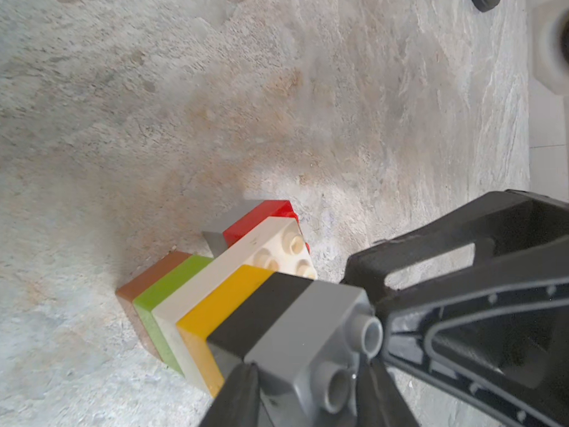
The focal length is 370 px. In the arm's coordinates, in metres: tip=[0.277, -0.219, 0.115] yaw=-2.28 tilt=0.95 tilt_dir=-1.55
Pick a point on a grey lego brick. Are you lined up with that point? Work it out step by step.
Grey lego brick: at (304, 345)
Going straight down, the gripper lands at: (309, 372)
Error right in the picture ≈ -0.006 m
Error up in the picture ≈ 0.008 m
Picture right, in the arm's axes = (cos(yaw), sin(yaw)) = (cos(-2.28), sin(-2.28)) = (-0.651, -0.759)
Picture up, in the arm's axes = (-sin(yaw), cos(yaw)) = (0.759, -0.651)
Move = error right · picture right + error up · picture up = -0.006 · (-0.651, -0.759) + 0.008 · (0.759, -0.651) = (0.010, -0.001) m
Goal = tip + move = (0.277, -0.219) + (0.010, -0.001) = (0.287, -0.220) m
Distance to move = √(0.010² + (-0.001)²) = 0.010 m
Lined up (within 0.02 m)? 0.010 < 0.02, so yes
